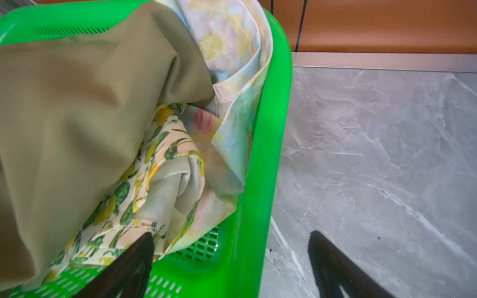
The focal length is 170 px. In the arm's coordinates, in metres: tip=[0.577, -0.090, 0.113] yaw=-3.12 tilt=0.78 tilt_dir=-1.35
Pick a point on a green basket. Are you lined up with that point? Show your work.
Green basket: pixel (216, 269)
Going straight down, the gripper lands at: (233, 240)
Offset right in the image ≈ -0.035 m
Offset up in the image ≈ -0.043 m
Image right, in the arm's axes = (cos(yaw), sin(yaw)) = (cos(-3.12), sin(-3.12)) = (-1.000, -0.022)
Image up, in the arm's axes = (-sin(yaw), cos(yaw)) = (0.022, -1.000)
Move = offset right × image right + offset up × image up = -0.035 × (-1.000, -0.022) + (-0.043) × (0.022, -1.000) = (0.034, 0.044) m
New position = tip + move = (0.577, -0.090) + (0.034, 0.044) = (0.611, -0.046) m
Distance to move = √(0.034² + 0.044²) = 0.056 m
Lined up (within 0.02 m)? 0.056 ≥ 0.02, so no
